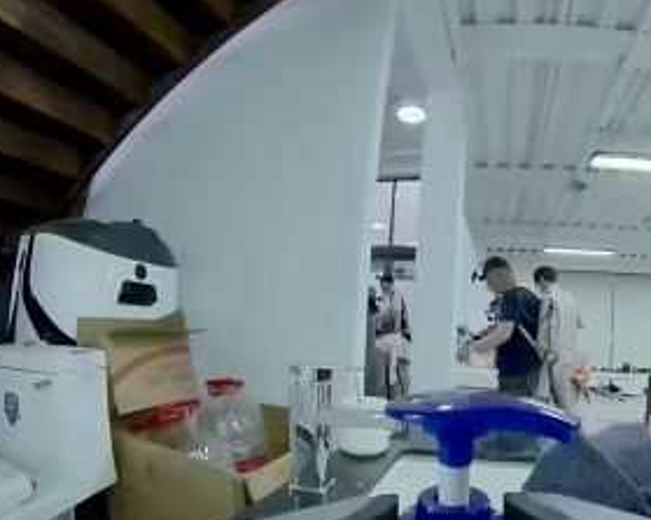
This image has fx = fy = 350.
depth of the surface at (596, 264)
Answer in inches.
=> ~150.9 inches
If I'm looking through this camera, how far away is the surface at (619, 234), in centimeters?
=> ~359.6 centimeters
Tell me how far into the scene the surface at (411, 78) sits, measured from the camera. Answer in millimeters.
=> ~2904 millimeters
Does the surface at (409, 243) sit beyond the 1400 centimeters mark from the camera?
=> No
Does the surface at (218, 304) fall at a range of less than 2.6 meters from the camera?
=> Yes
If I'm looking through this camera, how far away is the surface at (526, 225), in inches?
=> ~171.7 inches
